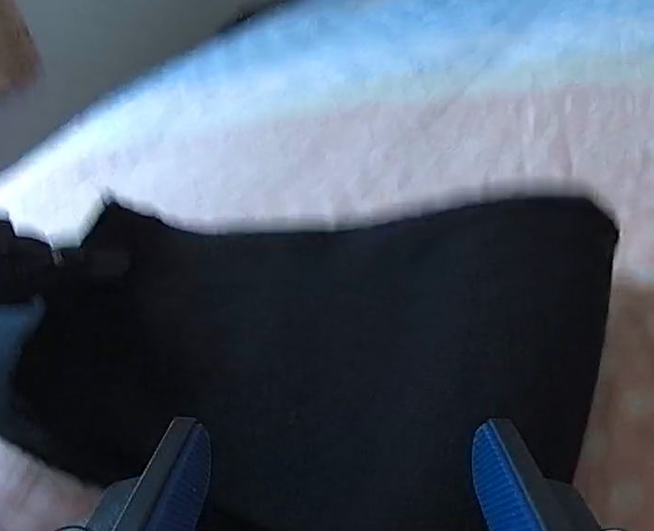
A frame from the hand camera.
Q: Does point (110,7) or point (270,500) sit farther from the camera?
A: point (110,7)
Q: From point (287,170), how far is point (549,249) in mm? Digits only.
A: 273
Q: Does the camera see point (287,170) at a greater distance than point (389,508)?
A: yes
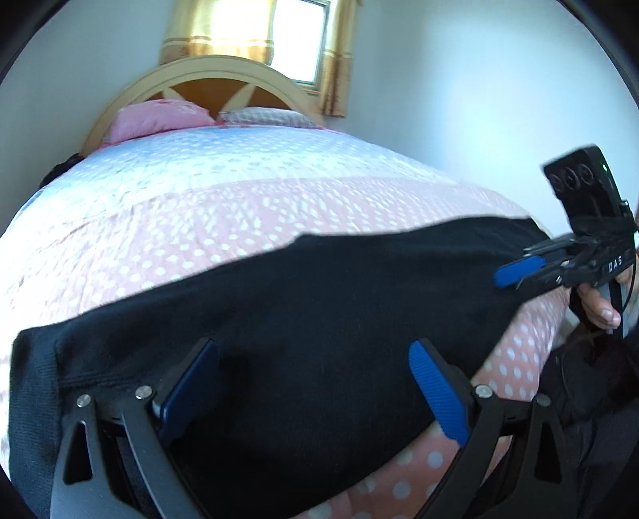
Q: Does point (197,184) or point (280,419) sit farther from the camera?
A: point (197,184)
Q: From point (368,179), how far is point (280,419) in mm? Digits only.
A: 497
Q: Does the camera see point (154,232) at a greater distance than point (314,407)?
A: yes
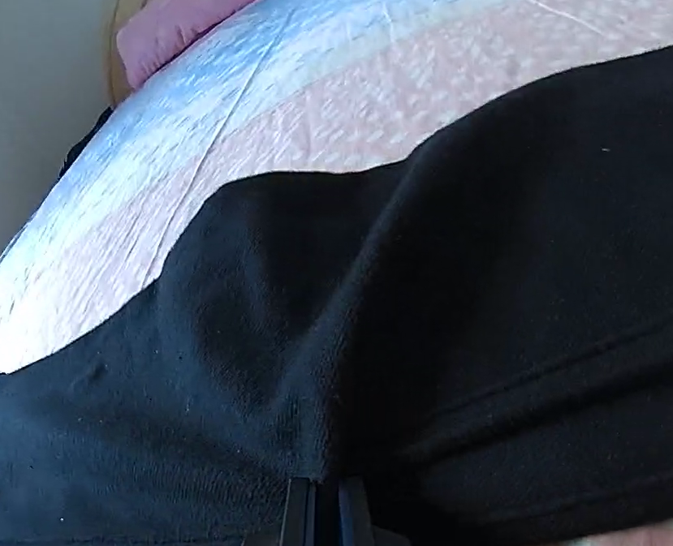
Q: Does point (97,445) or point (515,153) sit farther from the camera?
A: point (97,445)
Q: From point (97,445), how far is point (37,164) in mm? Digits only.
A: 2353
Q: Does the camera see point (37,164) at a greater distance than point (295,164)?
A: yes
